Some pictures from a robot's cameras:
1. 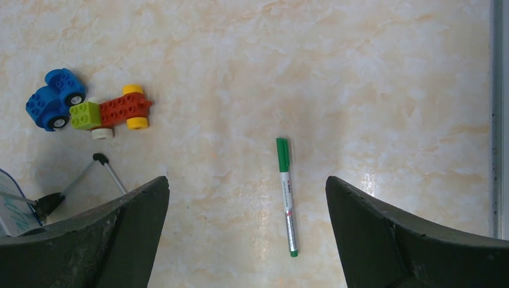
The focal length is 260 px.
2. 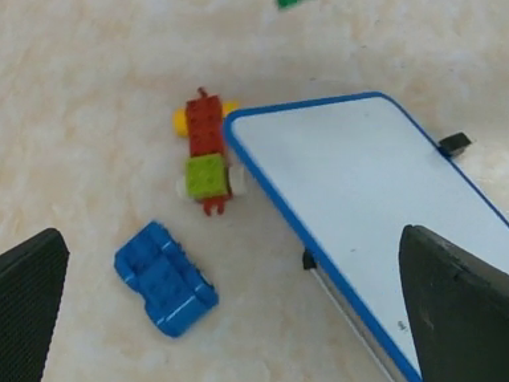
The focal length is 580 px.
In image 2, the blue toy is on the left.
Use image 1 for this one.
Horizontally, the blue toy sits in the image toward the left.
